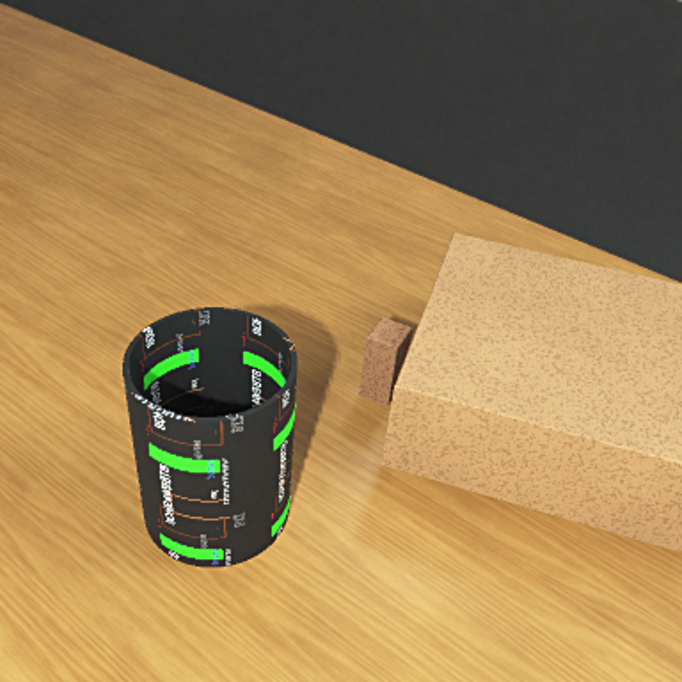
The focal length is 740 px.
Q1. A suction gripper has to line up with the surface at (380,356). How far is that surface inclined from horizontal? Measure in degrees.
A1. 90

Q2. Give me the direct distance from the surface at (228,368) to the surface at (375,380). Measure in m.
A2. 0.115

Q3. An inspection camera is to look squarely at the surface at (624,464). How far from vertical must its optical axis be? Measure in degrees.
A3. 90

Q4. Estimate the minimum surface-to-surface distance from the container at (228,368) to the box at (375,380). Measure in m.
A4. 0.085

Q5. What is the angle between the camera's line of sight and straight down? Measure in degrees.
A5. 50

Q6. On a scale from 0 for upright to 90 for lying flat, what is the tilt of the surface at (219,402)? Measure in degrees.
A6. 0

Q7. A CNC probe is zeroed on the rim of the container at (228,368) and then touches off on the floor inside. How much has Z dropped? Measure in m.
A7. 0.106

